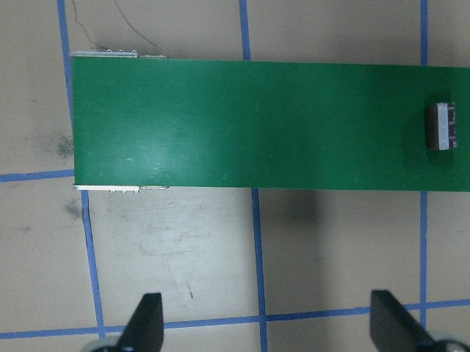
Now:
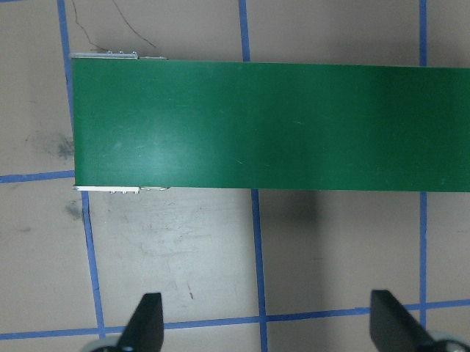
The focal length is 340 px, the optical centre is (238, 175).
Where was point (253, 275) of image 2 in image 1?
[253, 274]
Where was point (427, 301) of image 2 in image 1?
[427, 300]
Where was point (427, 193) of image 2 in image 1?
[427, 193]
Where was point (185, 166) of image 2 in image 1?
[185, 164]
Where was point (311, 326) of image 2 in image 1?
[311, 326]
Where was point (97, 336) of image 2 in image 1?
[96, 335]
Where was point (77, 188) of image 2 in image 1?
[77, 187]
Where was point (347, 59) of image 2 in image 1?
[347, 58]
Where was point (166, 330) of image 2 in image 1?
[166, 329]
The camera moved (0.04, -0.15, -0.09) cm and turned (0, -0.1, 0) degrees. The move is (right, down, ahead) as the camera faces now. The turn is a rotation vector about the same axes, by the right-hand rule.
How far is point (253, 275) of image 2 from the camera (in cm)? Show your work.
Same point in image 1: (253, 274)
Lens distortion: small
With the camera's turn undone = (253, 274) rotated by (0, 0.1, 0) degrees = (254, 274)
Shift in x = 254 − 253 = 1 px, too small to triangulate
Depth ≈ 50.0 cm
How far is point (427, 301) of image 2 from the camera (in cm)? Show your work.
Same point in image 1: (427, 300)
Lens distortion: small
With the camera's turn undone = (427, 300) rotated by (0, 0.1, 0) degrees = (428, 300)
Shift in x = 428 − 427 = 1 px, too small to triangulate
Depth ≈ 50.9 cm
